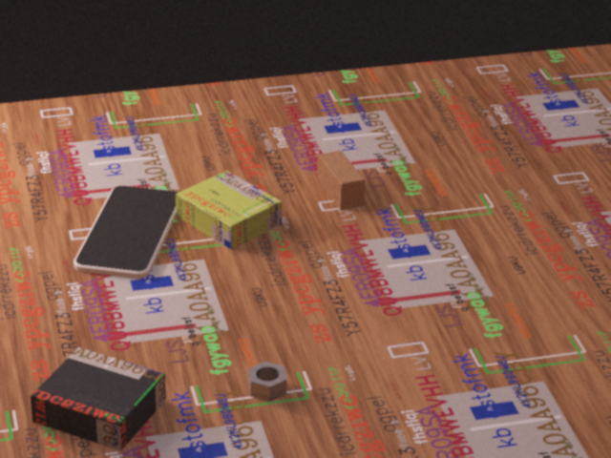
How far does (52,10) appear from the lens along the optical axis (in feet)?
13.025

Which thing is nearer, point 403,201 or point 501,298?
point 501,298

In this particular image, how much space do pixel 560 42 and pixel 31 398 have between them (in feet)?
8.496

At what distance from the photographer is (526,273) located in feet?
5.585

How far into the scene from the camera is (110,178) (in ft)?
6.039

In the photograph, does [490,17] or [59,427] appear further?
[490,17]

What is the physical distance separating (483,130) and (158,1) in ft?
7.175

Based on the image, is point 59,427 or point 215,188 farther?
point 215,188

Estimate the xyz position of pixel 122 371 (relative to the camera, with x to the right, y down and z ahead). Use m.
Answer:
(-0.158, 0.124, 1.508)

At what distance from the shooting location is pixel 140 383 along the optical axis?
1495 mm

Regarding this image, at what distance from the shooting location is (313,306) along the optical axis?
1648mm

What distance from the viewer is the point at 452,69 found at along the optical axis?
206.9cm

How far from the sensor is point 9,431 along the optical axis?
1.484m

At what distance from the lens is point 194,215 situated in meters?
1.753

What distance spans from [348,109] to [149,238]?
355mm

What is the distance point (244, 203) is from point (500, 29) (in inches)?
89.69

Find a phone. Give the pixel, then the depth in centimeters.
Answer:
(128, 232), 173.8 centimeters

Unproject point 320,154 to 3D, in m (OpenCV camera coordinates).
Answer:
(0.016, -0.079, 1.828)
